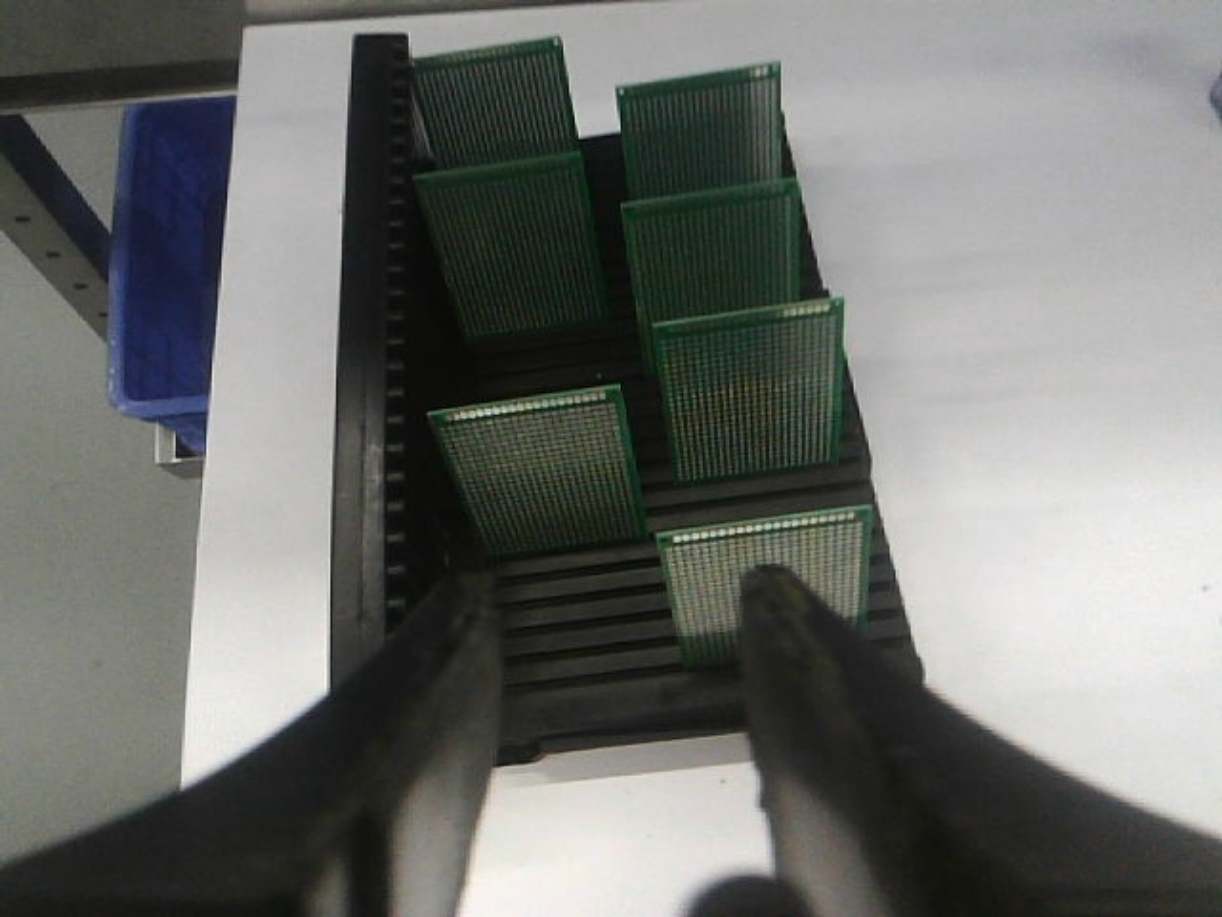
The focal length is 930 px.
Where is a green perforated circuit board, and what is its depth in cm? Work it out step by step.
Location: (753, 381)
Opposite edges: (663, 403), (843, 379)
Span in the image = sqrt((843 - 663)^2 + (403 - 379)^2) = 182 px
Actual span: about 6.1 cm
Depth = focal length * actual span / span in the image = 930 * 6.1 / 182 = 31.2 cm
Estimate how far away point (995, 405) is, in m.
0.389
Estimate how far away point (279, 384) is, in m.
0.393
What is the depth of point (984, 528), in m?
0.365
